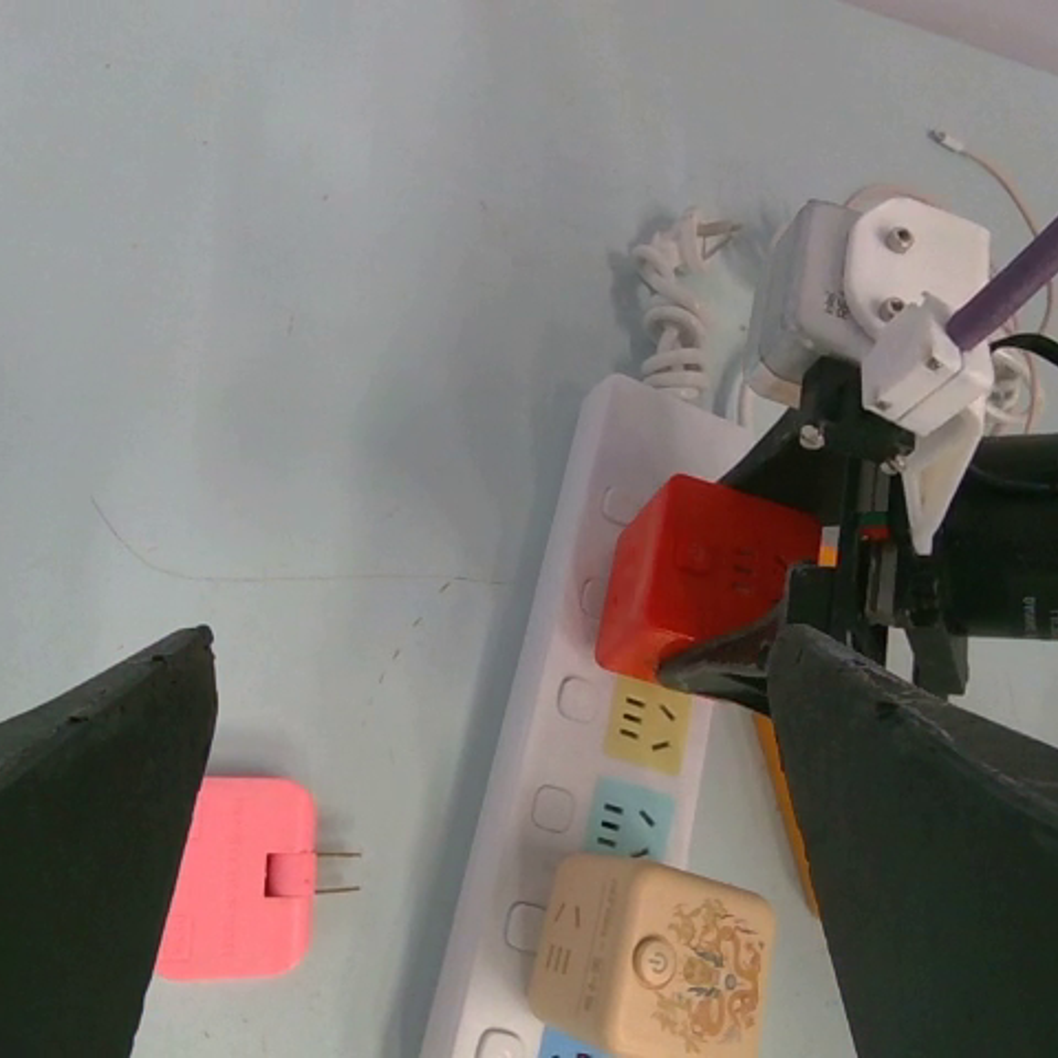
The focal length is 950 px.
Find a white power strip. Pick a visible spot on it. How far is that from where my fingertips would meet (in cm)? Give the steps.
Where the fingertips would meet: pixel (490, 651), depth ≈ 14.9 cm
White power strip: pixel (594, 787), depth ≈ 35.6 cm
Forward = object depth − fingertip depth = 35.6 − 14.9 = 20.7 cm
Right of the fingertips ≈ 3.7 cm
Down from the fingertips ≈ 7.8 cm
Straight-line distance = √(forward² + right² + down²) = √(20.7² + 3.7² + 7.8²) = 22.4 cm
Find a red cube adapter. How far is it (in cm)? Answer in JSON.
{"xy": [710, 545], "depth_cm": 32.3}
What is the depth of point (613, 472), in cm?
39.9
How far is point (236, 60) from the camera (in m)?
0.426
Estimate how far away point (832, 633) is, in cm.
23.0
